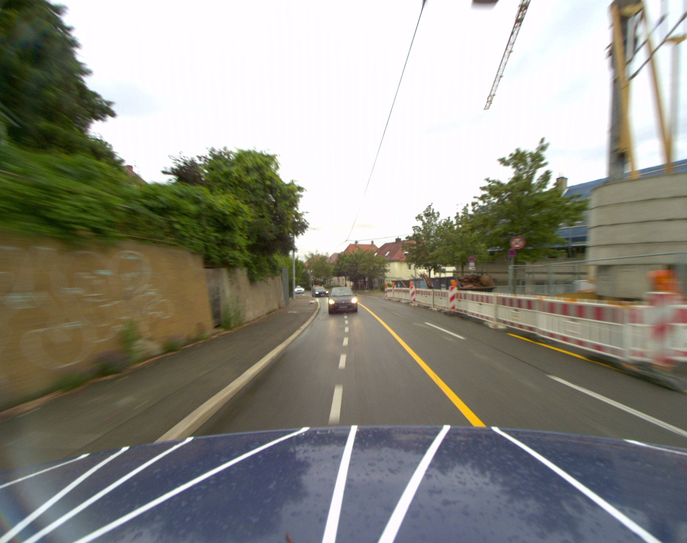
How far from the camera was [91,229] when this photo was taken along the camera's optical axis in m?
4.65

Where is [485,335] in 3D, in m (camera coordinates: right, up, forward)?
(4.79, -2.18, 8.91)

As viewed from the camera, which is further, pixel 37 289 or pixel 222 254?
pixel 222 254

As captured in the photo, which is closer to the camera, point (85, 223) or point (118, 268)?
point (85, 223)

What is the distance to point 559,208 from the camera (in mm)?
12370

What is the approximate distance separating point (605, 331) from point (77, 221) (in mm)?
8934

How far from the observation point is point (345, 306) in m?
15.1

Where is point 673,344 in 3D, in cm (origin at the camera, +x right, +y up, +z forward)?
(497, -111, 384)

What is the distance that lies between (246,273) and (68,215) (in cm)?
727

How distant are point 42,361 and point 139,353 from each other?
5.23 feet

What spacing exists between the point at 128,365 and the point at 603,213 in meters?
12.4

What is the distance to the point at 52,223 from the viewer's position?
404 cm

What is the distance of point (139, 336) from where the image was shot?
17.9ft

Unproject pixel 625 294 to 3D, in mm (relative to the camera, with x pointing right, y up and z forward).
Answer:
(8074, -673, 7459)

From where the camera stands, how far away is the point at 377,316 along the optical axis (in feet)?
44.5

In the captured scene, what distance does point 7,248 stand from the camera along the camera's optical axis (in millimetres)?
3673

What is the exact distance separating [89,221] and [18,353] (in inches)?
86.0

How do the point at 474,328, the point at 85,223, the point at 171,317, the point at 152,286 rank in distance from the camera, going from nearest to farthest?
the point at 85,223
the point at 152,286
the point at 171,317
the point at 474,328

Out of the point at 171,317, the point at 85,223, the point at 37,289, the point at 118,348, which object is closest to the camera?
the point at 37,289

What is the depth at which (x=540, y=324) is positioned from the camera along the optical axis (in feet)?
20.8

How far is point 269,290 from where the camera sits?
1499 centimetres

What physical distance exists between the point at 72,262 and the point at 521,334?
9.59m

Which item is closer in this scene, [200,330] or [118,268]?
[118,268]
